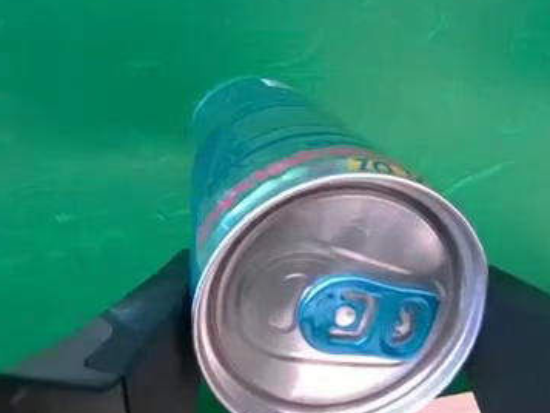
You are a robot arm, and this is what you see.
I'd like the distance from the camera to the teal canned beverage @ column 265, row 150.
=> ~9.3 cm
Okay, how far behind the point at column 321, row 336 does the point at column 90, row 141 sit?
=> ~11.4 cm
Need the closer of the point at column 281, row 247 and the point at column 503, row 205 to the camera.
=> The point at column 281, row 247
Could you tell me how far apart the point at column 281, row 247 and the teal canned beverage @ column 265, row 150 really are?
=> ~2.0 cm
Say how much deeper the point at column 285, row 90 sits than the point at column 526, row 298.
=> ~11.5 cm
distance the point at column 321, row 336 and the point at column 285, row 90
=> ~13.2 cm
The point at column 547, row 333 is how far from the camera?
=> ~7.0 cm
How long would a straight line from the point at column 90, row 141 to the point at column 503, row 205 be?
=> ~19.8 cm
